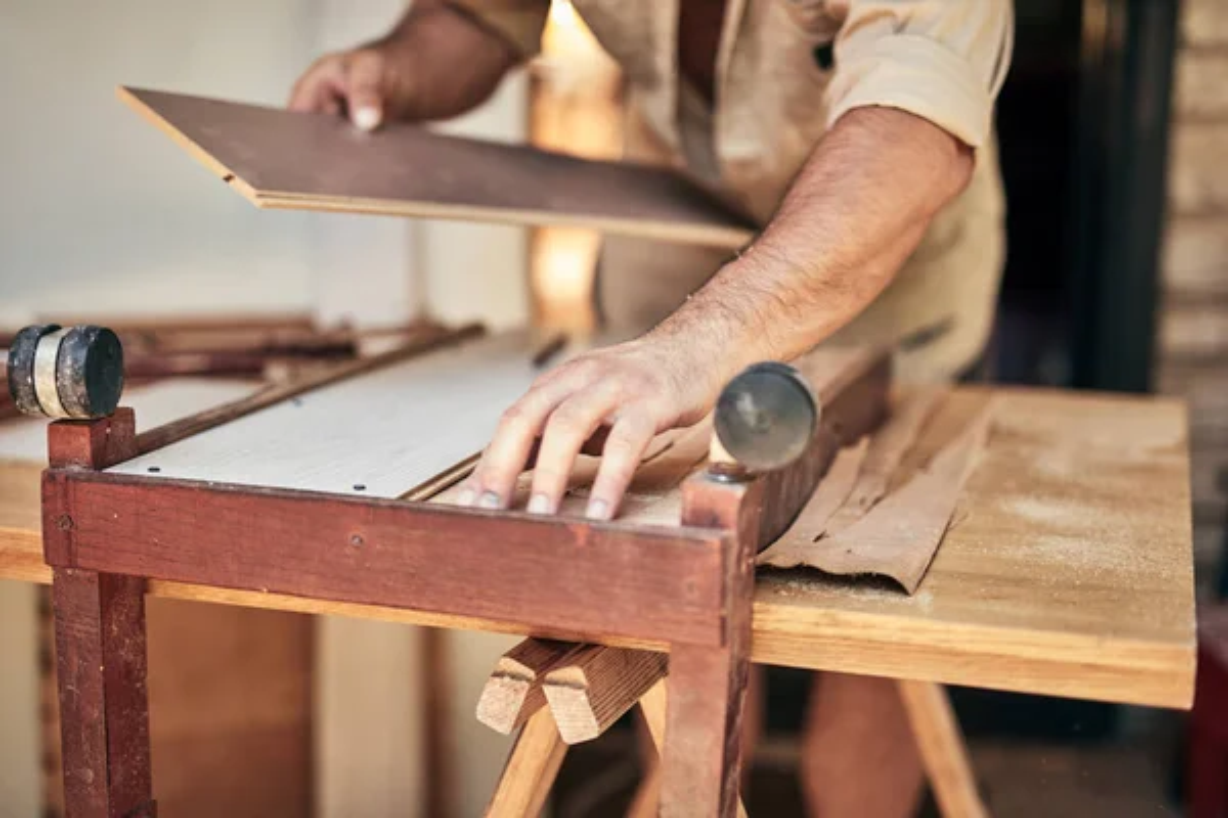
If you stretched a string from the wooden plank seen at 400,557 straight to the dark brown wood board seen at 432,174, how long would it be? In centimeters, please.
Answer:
52.3
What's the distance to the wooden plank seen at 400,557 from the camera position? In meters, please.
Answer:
1.242
